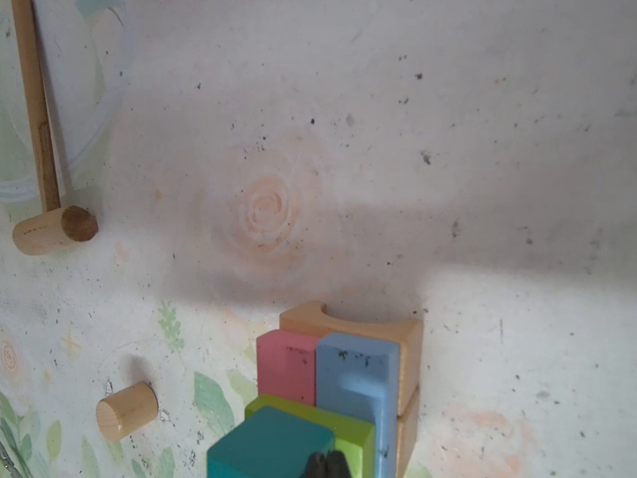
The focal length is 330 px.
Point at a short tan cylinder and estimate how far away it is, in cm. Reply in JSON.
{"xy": [128, 408], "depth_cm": 23.6}
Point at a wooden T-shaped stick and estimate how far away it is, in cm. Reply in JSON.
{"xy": [64, 226], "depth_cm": 23.5}
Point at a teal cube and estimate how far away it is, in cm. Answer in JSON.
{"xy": [257, 460], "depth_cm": 9.7}
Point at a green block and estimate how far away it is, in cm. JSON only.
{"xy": [353, 431], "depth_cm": 11.5}
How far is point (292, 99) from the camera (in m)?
0.166
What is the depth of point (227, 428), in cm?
22.1
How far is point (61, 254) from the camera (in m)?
0.286
